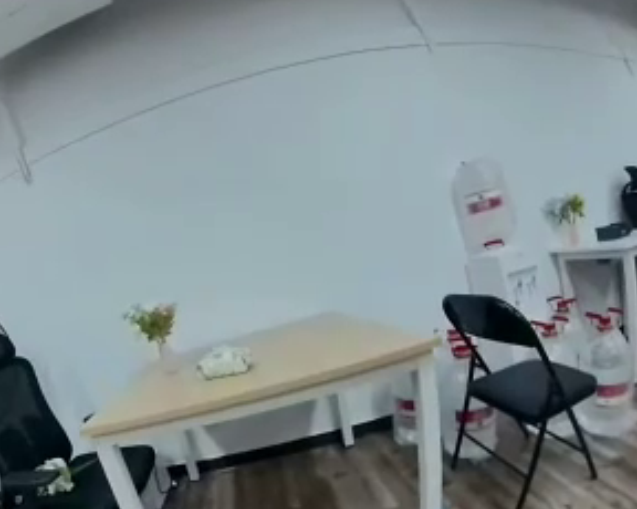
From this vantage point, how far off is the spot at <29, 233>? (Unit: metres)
1.500

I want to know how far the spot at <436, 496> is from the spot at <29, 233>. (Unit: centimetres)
231.0

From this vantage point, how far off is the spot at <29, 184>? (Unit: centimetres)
154.0

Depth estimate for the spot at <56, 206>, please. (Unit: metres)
1.566

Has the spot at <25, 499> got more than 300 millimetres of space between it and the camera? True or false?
true

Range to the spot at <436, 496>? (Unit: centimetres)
90.0

